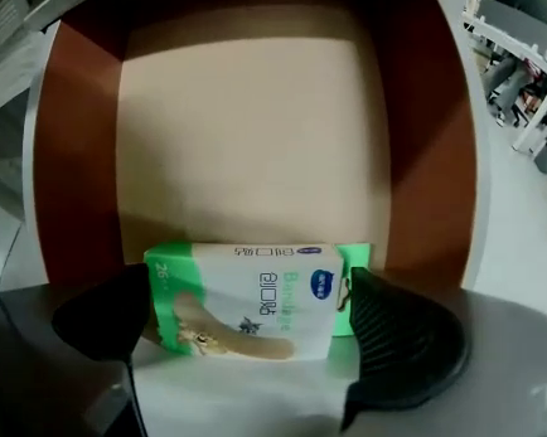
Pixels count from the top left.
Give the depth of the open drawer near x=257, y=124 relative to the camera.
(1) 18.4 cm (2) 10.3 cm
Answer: 2
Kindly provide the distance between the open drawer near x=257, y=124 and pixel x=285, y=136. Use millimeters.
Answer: 18 mm
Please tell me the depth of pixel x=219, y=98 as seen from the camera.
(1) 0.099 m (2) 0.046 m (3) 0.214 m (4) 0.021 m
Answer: 1
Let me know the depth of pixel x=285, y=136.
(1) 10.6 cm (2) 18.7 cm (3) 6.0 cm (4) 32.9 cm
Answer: 1
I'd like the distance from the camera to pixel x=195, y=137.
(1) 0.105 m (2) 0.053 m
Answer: 1
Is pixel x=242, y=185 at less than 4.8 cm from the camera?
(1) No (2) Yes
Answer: 1
